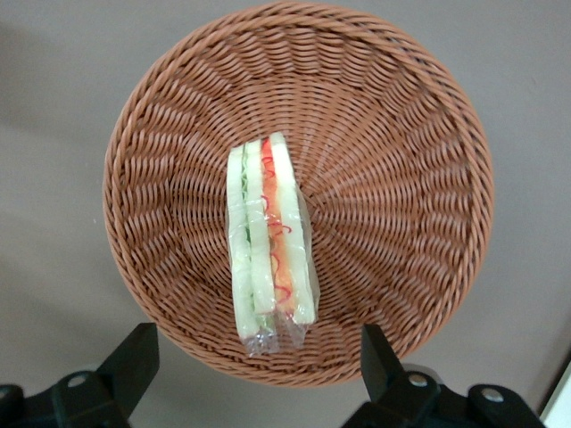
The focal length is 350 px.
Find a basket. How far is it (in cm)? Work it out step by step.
Pixel: (401, 178)
Edge pixels: (119, 272), (475, 115)
Size in pixels = √((475 − 119)² + (272 − 115)²) = 389 px
Real size ≈ 29.0 cm
Distance from the camera = focal length × real size ÷ size in pixels = 350 × 29.0 ÷ 389 = 26.1 cm
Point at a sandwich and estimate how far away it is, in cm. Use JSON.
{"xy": [269, 235], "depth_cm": 22.0}
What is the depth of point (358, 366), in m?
0.283
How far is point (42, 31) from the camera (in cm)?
29.4
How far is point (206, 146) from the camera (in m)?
0.293
